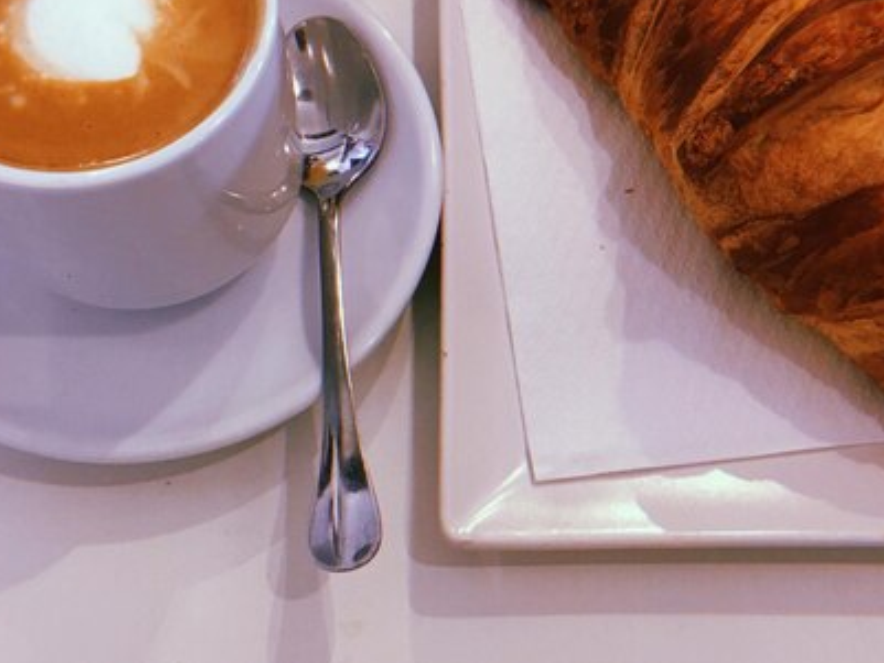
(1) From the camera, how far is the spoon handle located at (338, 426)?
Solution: about 29.7 cm
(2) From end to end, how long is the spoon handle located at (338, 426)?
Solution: about 7.7 cm
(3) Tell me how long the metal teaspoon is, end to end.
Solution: about 13.2 cm
